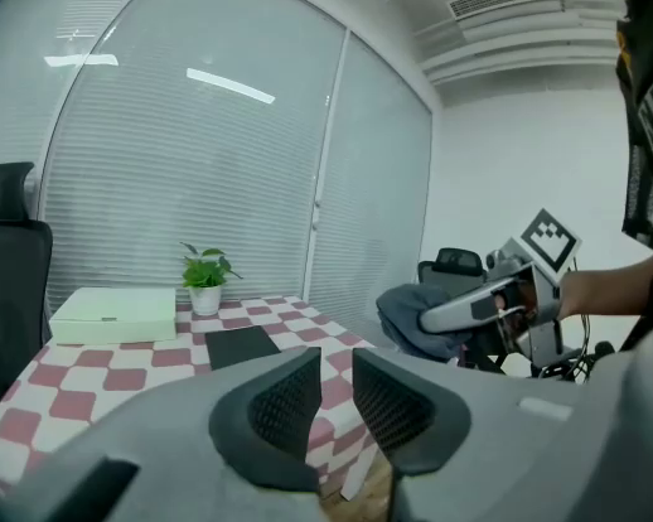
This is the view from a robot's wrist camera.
As far as I can tell, the spot at <306, 165> is 80.0cm from the camera.
The small green plant @ <203, 267> and the spot at <383, 216> differ in depth, and the closer of them is the small green plant @ <203, 267>.
Relative to the camera, the white pot @ <203, 300> sits at a depth of 52.0cm.
The range from the camera to the spot at <439, 259> is 112.5cm.
Of the spot at <369, 254> and the spot at <261, 298>, the shallower in depth is the spot at <261, 298>.
The spot at <281, 264> sits 82.3cm from the camera.
The distance between the lens and the spot at <465, 254> is 108.7cm.
A string stretched from the small green plant @ <203, 267> to the white pot @ <203, 300> would measure 10.3cm.
